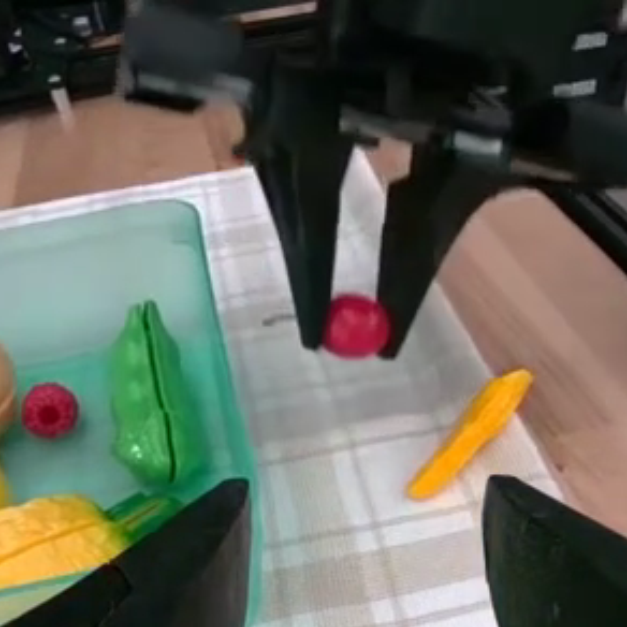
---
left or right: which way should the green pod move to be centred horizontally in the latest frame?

right

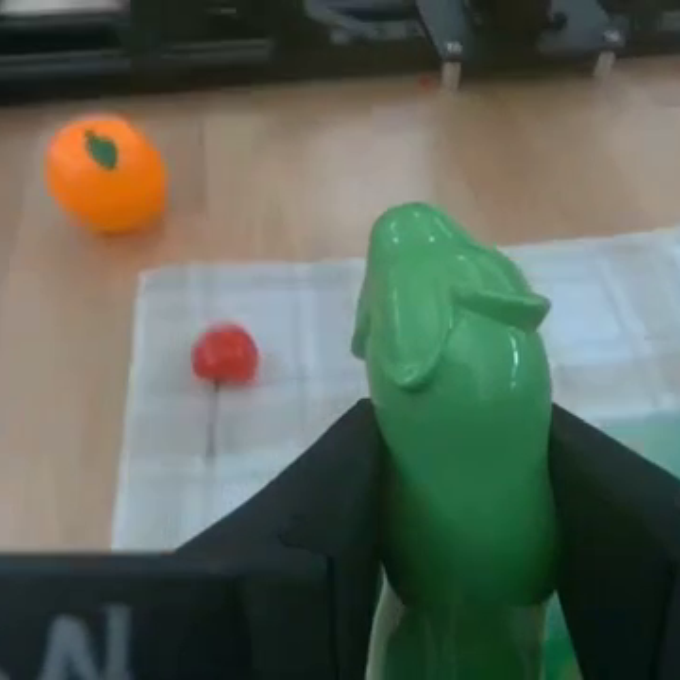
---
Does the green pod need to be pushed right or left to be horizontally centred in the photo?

left

